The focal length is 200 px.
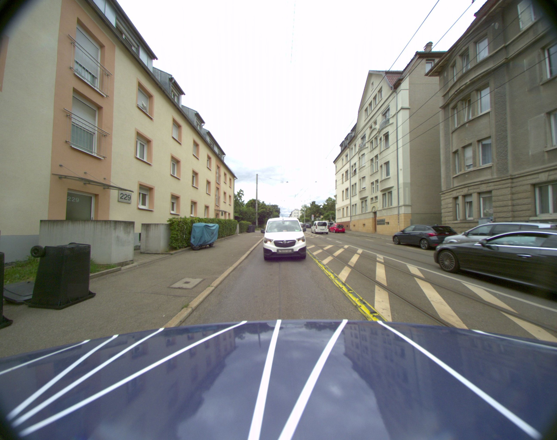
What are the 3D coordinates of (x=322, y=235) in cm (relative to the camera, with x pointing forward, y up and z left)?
(2494, -172, -548)

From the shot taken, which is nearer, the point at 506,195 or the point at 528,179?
the point at 528,179

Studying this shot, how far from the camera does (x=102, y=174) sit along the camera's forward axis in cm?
803

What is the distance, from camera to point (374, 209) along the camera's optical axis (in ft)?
81.5

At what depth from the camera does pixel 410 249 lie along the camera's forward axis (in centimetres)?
1261

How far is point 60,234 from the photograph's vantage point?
5467 millimetres

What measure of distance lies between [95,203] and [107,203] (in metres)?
0.52

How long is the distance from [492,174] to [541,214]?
9.55 ft

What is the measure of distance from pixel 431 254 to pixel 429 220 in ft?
35.4

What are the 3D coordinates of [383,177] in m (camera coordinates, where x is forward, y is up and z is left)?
(22.84, 5.23, -12.08)

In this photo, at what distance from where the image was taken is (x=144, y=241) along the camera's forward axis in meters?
8.11

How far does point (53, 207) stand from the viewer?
20.8 feet

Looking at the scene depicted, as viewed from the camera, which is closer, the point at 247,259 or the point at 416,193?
the point at 247,259

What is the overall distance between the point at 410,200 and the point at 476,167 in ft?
23.5

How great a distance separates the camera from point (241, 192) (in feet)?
136

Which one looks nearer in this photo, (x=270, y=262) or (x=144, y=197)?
(x=270, y=262)

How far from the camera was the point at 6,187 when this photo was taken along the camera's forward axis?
5.26m

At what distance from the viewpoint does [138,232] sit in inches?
316

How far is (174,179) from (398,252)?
48.8ft

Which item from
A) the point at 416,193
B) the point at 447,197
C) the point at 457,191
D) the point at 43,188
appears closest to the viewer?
the point at 43,188

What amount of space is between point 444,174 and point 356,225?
53.9ft

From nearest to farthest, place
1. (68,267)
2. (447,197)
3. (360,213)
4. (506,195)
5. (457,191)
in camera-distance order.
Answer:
(68,267), (506,195), (457,191), (447,197), (360,213)

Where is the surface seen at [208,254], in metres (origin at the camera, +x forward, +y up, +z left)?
(9.56, -1.56, 3.46)
